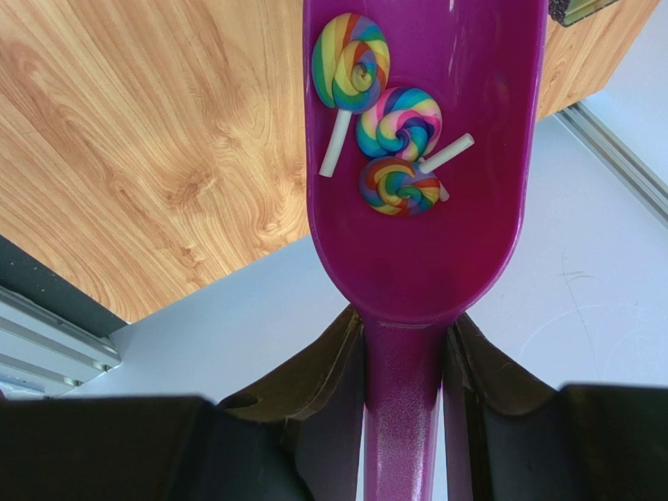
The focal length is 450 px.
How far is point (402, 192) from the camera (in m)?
0.121
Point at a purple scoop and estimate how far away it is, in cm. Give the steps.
Position in the image: (414, 266)
Opposite edges: (317, 250), (511, 250)
Apparent size = 511 - 317 = 194 px
Actual size ≈ 5.1 cm
Distance from the camera = focal length × actual size / apparent size = 450 × 5.1 / 194 = 11.8 cm
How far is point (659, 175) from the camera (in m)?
0.673
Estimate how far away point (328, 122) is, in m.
0.117
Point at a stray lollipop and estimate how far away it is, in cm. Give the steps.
Position in the image: (352, 60)
Opposite edges: (318, 94), (380, 94)
Apparent size = 380 - 318 = 62 px
Actual size ≈ 1.5 cm
Distance from the camera = focal length × actual size / apparent size = 450 × 1.5 / 62 = 10.9 cm
